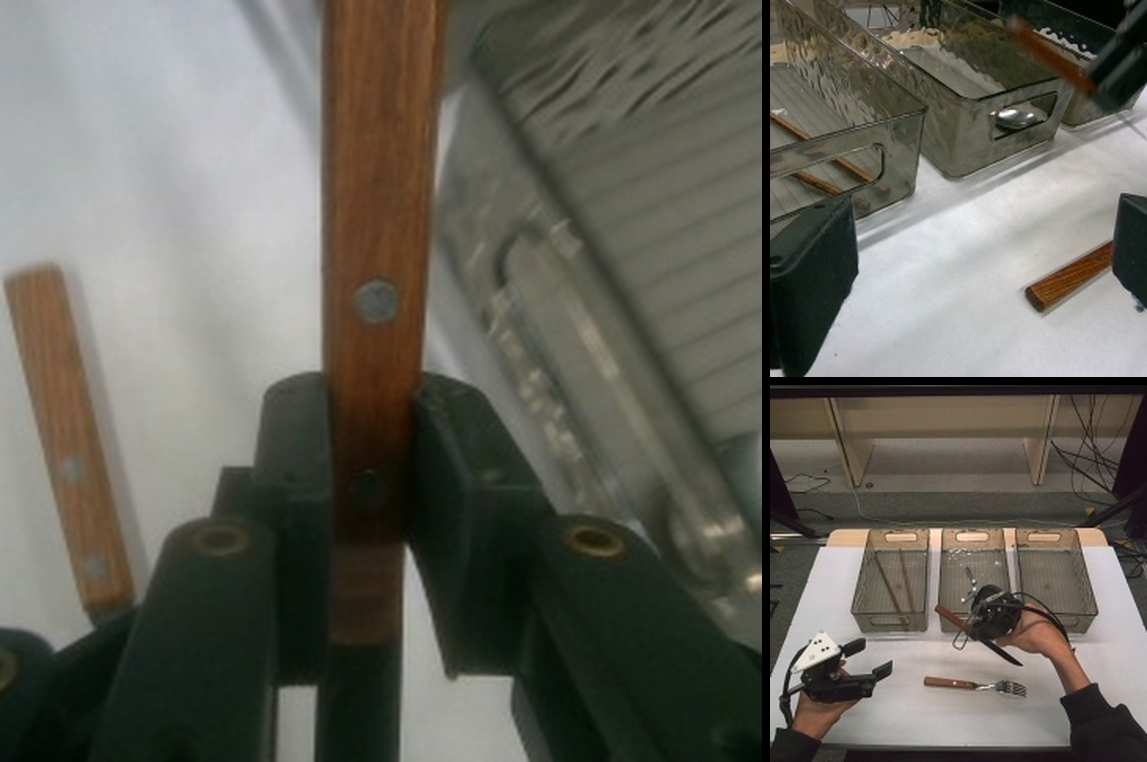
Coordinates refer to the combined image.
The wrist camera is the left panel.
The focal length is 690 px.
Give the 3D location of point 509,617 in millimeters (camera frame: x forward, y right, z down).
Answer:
(75, 13, 25)

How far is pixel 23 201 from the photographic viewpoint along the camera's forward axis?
7.94 inches

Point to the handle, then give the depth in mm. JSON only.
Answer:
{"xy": [376, 239], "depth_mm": 77}

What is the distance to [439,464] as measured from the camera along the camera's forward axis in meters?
0.080

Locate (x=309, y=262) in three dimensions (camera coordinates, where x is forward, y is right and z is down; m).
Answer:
(0.205, -0.022, -0.035)

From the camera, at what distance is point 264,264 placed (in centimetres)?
20.4

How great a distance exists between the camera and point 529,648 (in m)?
0.074

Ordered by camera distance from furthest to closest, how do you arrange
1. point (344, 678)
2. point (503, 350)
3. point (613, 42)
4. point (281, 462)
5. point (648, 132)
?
point (648, 132) → point (503, 350) → point (613, 42) → point (344, 678) → point (281, 462)

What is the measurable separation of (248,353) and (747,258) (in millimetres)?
149

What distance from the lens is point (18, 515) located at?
18.3 cm

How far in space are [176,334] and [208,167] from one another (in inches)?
2.15

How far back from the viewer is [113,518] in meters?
0.177

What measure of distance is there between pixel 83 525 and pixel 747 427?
0.184 m

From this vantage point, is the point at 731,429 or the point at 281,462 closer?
the point at 281,462

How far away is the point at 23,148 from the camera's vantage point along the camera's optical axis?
20.5 cm

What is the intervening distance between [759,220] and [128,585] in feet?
0.687

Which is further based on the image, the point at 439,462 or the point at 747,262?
the point at 747,262

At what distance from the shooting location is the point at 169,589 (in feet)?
0.195
